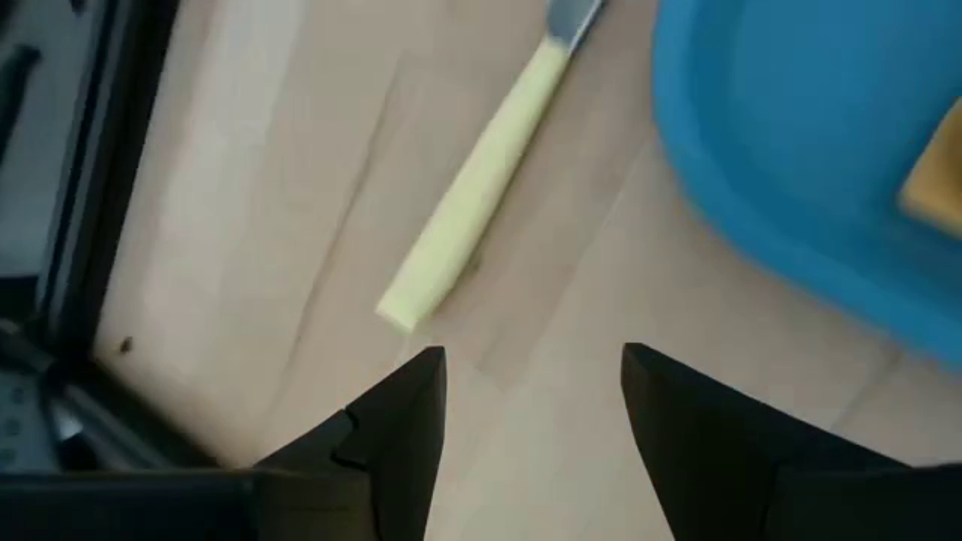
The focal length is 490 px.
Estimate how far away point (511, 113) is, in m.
0.162
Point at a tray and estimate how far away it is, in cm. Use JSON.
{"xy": [797, 151], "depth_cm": 13.8}
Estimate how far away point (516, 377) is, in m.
0.177
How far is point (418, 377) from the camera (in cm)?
8.8
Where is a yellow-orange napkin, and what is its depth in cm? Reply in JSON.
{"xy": [935, 173], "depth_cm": 11.7}
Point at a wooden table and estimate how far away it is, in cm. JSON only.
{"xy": [272, 226], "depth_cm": 20.4}
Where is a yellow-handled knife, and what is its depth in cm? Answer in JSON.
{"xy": [468, 197], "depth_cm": 17.1}
